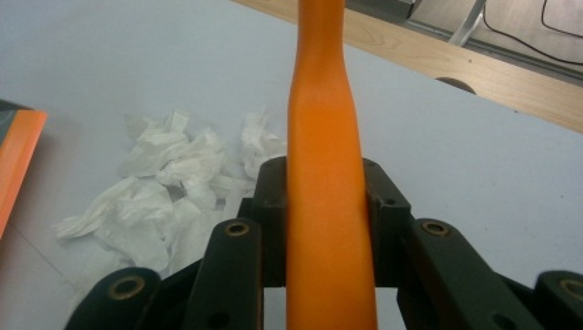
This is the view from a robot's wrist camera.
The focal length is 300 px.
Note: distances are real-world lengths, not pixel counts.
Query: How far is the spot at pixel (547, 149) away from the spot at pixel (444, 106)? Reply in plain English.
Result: The segment joining the spot at pixel (547, 149) and the spot at pixel (444, 106) has a length of 82mm.
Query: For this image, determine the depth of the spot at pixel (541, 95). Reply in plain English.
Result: The camera sees the spot at pixel (541, 95) at a depth of 296mm.
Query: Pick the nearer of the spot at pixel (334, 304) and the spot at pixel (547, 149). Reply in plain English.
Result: Checking the spot at pixel (334, 304) against the spot at pixel (547, 149), the one with less depth is the spot at pixel (334, 304).
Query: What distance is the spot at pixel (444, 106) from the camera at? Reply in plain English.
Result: The camera's distance to the spot at pixel (444, 106) comes out to 256mm.
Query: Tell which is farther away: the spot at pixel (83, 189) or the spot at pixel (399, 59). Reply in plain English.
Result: Seen from the camera, of the spot at pixel (83, 189) and the spot at pixel (399, 59) the further one is the spot at pixel (399, 59).
